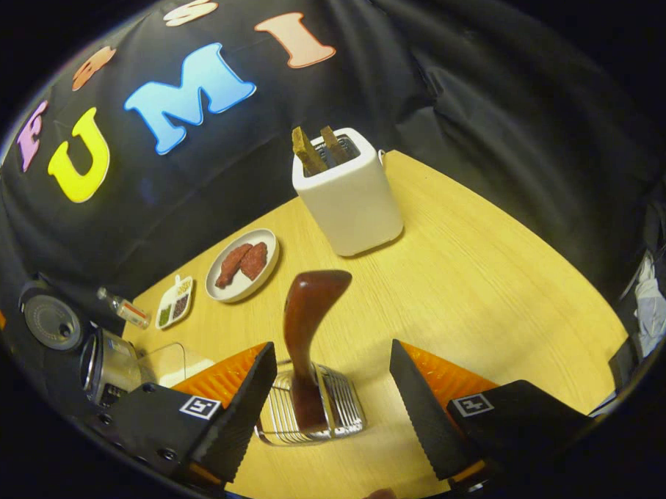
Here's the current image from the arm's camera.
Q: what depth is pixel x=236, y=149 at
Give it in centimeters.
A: The camera is 58.6 cm from pixel x=236, y=149.
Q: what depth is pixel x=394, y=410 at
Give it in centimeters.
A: The camera is 16.7 cm from pixel x=394, y=410.
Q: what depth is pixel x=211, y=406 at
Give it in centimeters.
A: The camera is 6.1 cm from pixel x=211, y=406.
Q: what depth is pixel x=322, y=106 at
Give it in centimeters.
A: The camera is 59.4 cm from pixel x=322, y=106.
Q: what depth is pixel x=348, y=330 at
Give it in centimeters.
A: The camera is 26.1 cm from pixel x=348, y=330.
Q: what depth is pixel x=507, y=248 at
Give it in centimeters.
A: The camera is 23.6 cm from pixel x=507, y=248.
